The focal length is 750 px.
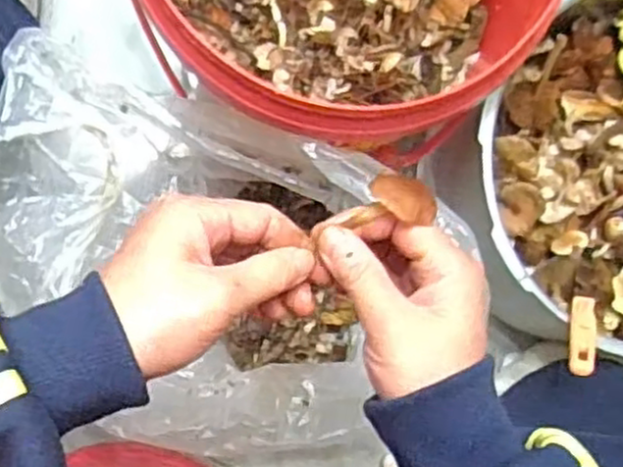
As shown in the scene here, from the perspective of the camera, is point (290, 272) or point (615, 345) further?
point (615, 345)

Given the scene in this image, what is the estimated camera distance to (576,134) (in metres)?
0.69

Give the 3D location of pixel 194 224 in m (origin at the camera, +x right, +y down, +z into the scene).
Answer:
(-0.051, -0.003, 0.329)

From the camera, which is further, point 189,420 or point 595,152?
point 595,152

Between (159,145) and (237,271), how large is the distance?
360 millimetres

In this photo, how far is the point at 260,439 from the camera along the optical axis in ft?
1.94

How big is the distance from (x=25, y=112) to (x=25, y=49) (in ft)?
0.17

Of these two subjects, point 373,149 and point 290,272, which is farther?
point 373,149

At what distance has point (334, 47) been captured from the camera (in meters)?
0.69

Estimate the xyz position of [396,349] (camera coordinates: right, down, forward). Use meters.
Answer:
(0.039, 0.053, 0.336)

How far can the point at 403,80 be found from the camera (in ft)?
2.30

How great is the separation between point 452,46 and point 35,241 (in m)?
0.42

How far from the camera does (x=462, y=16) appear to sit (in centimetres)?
69.1

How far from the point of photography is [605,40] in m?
0.71

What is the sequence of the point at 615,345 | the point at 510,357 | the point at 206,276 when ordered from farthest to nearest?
the point at 510,357 > the point at 615,345 > the point at 206,276

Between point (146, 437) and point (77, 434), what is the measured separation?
233 millimetres

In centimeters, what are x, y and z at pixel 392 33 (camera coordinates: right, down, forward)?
(7.4, -17.6, 69.8)

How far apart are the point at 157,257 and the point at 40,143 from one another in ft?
0.99

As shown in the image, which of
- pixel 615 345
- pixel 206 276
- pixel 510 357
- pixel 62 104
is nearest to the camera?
pixel 206 276

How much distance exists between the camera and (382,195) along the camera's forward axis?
34.2 centimetres

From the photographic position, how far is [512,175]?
0.70 m

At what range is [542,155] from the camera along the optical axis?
0.70 m

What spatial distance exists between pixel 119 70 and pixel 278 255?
0.56 m
